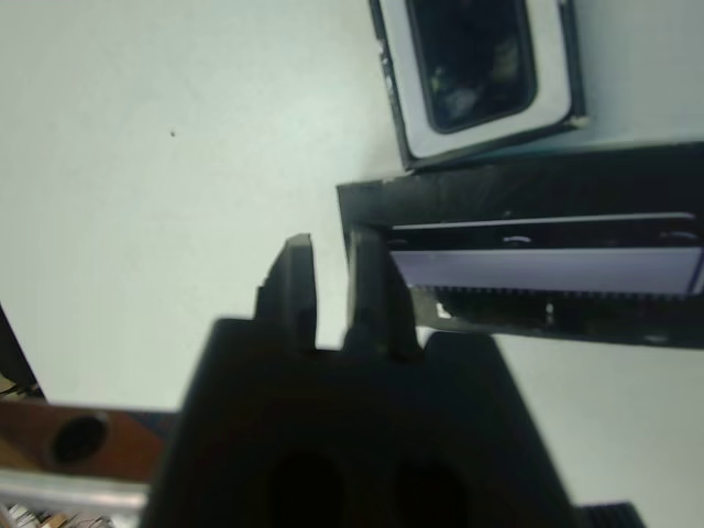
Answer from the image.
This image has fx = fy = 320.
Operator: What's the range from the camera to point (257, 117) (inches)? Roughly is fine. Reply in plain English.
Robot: From where the picture was taken, point (257, 117) is about 6 inches away.
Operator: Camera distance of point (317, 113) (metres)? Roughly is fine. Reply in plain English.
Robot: Point (317, 113) has a depth from the camera of 0.13 metres.
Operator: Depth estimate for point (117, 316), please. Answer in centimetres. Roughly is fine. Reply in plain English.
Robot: From the viewpoint of this photo, point (117, 316) is 25 centimetres away.
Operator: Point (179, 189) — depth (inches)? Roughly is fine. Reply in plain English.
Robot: In camera coordinates, point (179, 189) has a depth of 7 inches.
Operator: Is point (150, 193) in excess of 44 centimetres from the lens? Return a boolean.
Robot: False
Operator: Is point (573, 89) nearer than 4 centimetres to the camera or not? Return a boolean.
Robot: False
